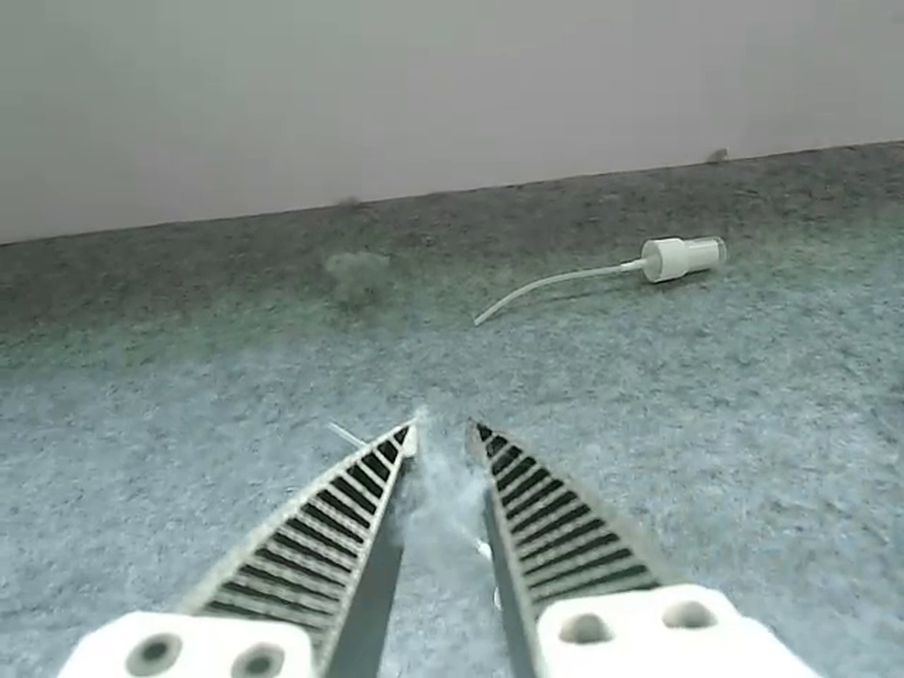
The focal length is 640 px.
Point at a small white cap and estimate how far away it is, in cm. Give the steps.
Position in the image: (670, 257)
Edge pixels: (645, 262), (726, 252)
Apparent size = sqrt((726 - 645)**2 + (262 - 252)**2) = 82 px
True size ~ 4.6 cm
Depth = focal length * true size / apparent size = 640 * 4.6 / 82 = 35.9 cm
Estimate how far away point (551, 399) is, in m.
0.29
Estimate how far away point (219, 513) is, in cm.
25.6
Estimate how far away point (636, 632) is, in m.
0.07
